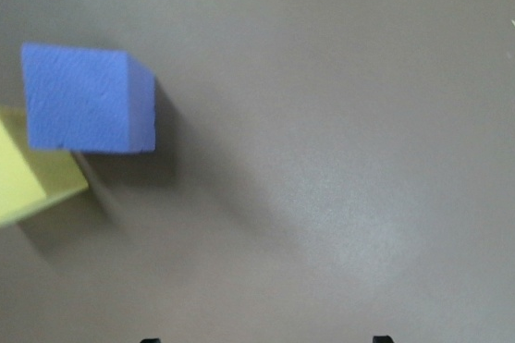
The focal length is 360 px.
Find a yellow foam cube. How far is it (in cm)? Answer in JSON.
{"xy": [31, 179], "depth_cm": 21.7}
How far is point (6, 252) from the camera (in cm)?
27.6
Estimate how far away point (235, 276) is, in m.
0.303
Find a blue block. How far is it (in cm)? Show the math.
Position in the image: (89, 96)
Opposite edges: (88, 49), (88, 151)
Size in the image = 151 - 49 = 102 px
Real size ≈ 5.9 cm
Depth = focal length · real size / size in the image = 360 · 5.9 / 102 = 20.8 cm
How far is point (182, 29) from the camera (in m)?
0.264
